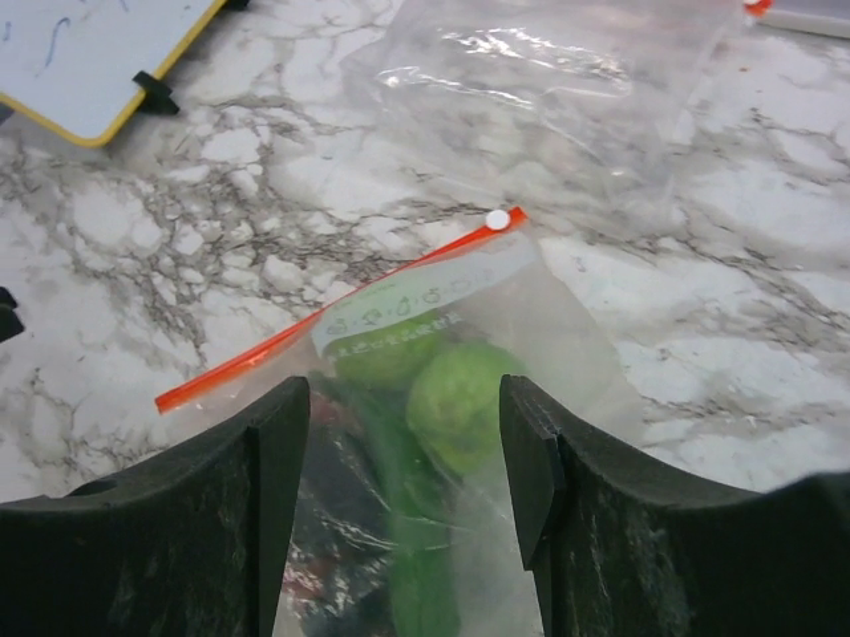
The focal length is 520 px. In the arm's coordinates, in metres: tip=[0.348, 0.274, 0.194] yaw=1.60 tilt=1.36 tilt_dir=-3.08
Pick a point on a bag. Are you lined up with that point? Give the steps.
Bag: at (403, 550)
Spot straight below the gripper: (453, 469)
Gap right in the image ≈ -0.023 m
Gap up in the image ≈ -0.035 m
Image right, in the arm's axes = (cos(yaw), sin(yaw)) = (cos(1.60), sin(1.60)) = (-0.029, 1.000)
Image up, in the arm's axes = (-sin(yaw), cos(yaw)) = (-1.000, -0.029)
Move = gap right * image right + gap up * image up = -0.023 * (-0.029, 1.000) + (-0.035) * (-1.000, -0.029) = (0.036, -0.022) m
Goal = tip + move = (0.348, 0.274) + (0.036, -0.022) = (0.384, 0.252) m
Distance to move = sqrt(0.036^2 + (-0.022)^2) = 0.042 m
Lined up (within 0.02 m)? 0.042 >= 0.02, so no
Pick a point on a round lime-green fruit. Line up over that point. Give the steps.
Round lime-green fruit: at (453, 405)
Spot straight below the gripper: (453, 469)
Gap right in the image ≈ 0.002 m
Gap up in the image ≈ 0.030 m
Image right, in the arm's axes = (cos(yaw), sin(yaw)) = (cos(1.60), sin(1.60)) = (-0.029, 1.000)
Image up, in the arm's axes = (-sin(yaw), cos(yaw)) = (-1.000, -0.029)
Move = gap right * image right + gap up * image up = 0.002 * (-0.029, 1.000) + 0.030 * (-1.000, -0.029) = (-0.030, 0.001) m
Goal = tip + move = (0.348, 0.274) + (-0.030, 0.001) = (0.318, 0.275) m
Distance to move = sqrt((-0.030)^2 + 0.001^2) = 0.030 m
Lined up before moving (within 0.02 m)? 0.030 >= 0.02, so no
